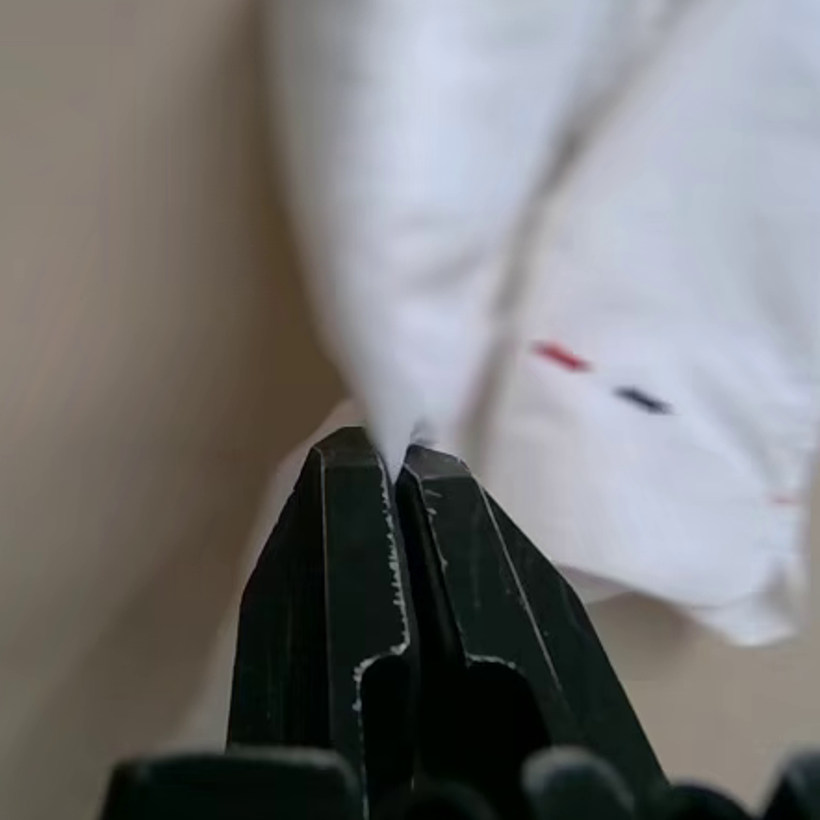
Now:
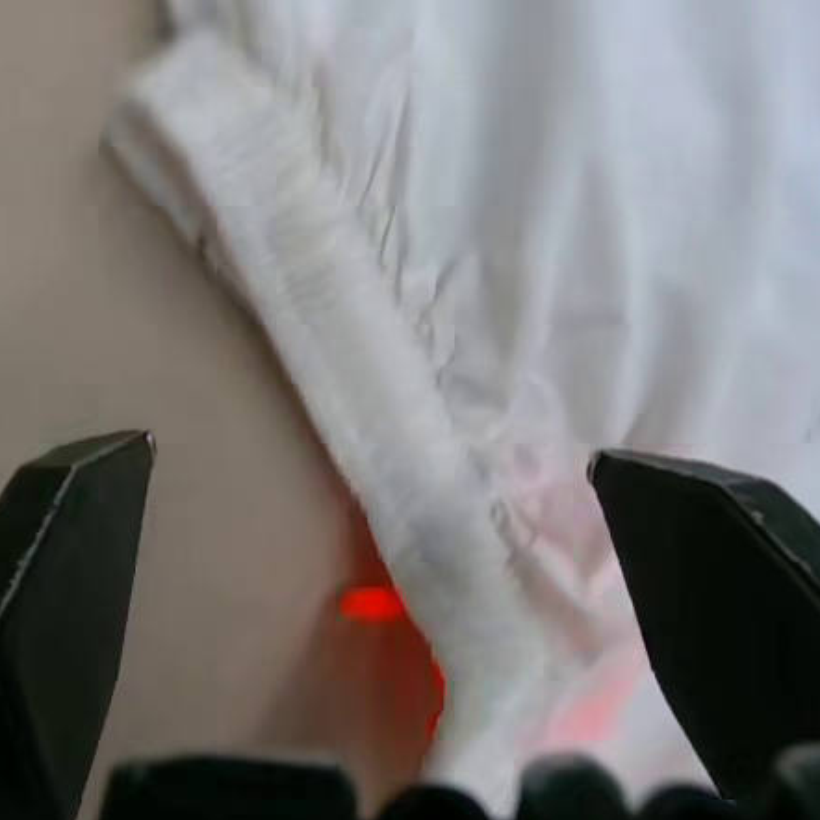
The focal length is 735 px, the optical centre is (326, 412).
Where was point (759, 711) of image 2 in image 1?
on the gripper
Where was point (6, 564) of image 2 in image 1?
on the gripper
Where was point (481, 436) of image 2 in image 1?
out of view
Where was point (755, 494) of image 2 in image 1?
on the gripper
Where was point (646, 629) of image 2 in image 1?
on the gripper
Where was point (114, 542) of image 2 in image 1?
on the gripper
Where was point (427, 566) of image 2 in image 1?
out of view
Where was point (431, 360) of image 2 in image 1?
out of view
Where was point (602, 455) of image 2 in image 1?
on the gripper
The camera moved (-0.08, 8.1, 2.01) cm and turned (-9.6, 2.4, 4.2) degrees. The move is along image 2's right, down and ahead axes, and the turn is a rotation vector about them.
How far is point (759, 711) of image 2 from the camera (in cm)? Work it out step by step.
In image 1: it moves with the camera, so can't triangulate
Depth ~ 6.7 cm
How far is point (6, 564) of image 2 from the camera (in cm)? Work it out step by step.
In image 1: it moves with the camera, so can't triangulate
Depth ~ 6.3 cm
